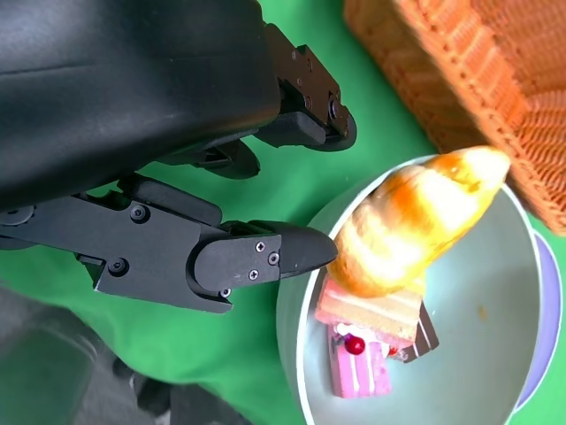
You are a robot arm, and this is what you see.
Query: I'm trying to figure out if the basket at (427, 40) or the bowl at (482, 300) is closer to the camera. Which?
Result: the basket
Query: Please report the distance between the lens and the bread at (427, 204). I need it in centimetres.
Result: about 16.0cm
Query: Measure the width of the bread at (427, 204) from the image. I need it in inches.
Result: about 1.8in
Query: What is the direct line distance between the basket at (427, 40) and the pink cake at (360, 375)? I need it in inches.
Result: about 8.7in
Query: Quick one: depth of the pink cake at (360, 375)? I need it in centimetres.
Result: about 23.2cm
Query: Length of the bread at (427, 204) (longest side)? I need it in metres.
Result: about 0.100m
